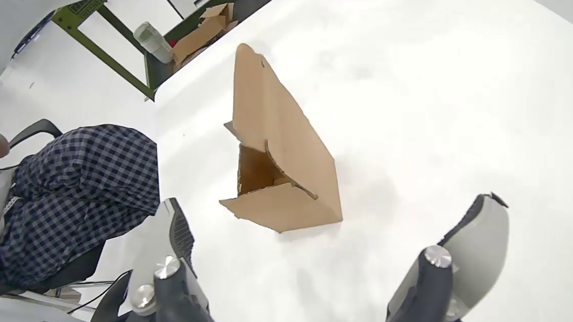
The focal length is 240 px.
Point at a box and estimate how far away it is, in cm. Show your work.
Location: (216, 21)
Edge pixels: (172, 54), (233, 7)
Apparent span = sqrt((233 - 172)^2 + (54 - 7)^2) = 77 px
Actual span ≈ 27.3 cm
Depth = focal length * actual span / apparent span = 240 * 27.3 / 77 = 85.1 cm
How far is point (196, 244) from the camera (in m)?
0.33
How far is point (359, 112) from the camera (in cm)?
30.9
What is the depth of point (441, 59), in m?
0.29
